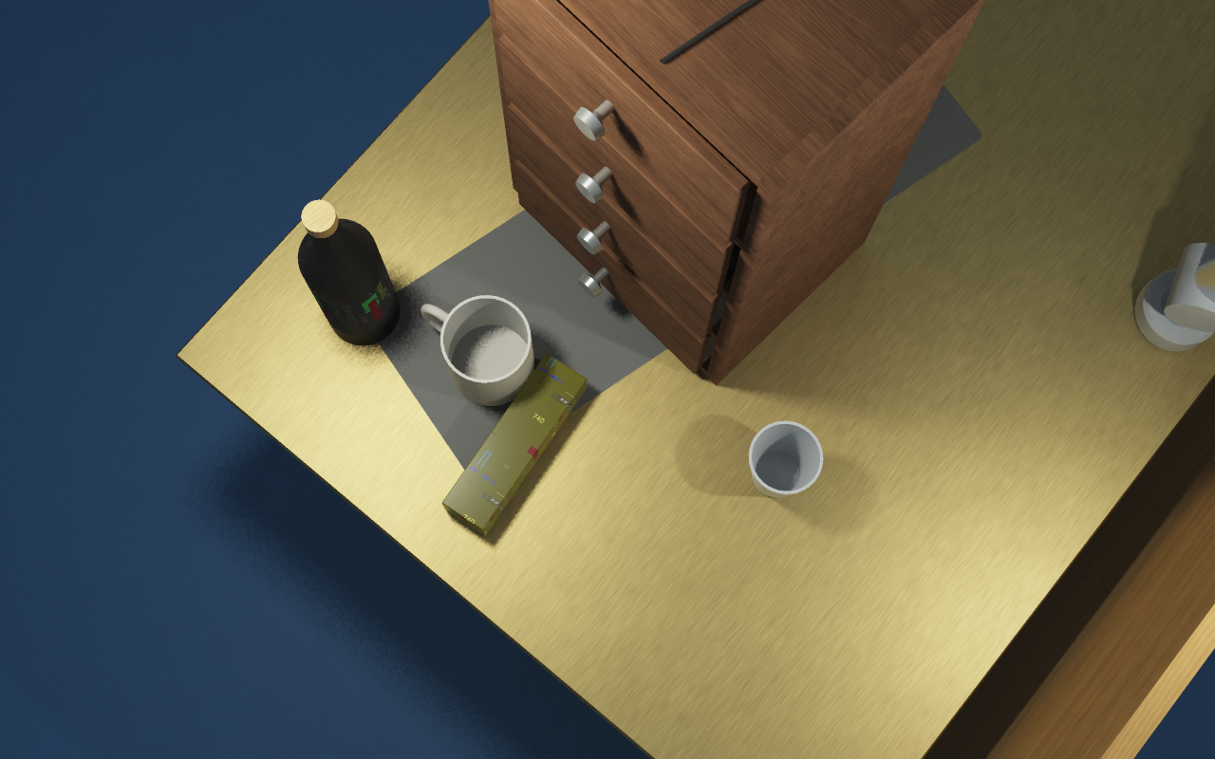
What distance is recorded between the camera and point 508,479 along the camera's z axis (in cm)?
167.9

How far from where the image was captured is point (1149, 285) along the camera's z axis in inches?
68.63

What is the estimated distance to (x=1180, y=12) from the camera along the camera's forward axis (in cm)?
185.2

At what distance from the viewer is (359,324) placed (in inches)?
65.99

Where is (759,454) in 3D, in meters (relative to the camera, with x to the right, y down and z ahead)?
(0.156, 0.077, 1.711)

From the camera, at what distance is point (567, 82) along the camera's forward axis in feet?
4.348

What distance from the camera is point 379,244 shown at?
178.0 cm

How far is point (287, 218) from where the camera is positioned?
2.428 meters

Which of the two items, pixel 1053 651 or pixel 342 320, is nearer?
pixel 342 320

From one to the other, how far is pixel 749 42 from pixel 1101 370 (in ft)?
2.370

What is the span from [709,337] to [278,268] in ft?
1.574

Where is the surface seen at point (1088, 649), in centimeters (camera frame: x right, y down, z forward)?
(47.5, 26.7, 165.1)

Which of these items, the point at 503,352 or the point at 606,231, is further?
the point at 503,352

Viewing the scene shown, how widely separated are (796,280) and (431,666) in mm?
929

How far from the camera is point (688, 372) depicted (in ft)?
5.739

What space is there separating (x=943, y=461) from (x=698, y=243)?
0.489m

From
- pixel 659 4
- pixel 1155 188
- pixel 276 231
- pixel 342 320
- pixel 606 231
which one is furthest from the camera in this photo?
pixel 276 231

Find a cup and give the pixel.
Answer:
[785,458]

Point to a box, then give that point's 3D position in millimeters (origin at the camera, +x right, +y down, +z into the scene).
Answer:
(514, 444), at (-94, 66, 1688)
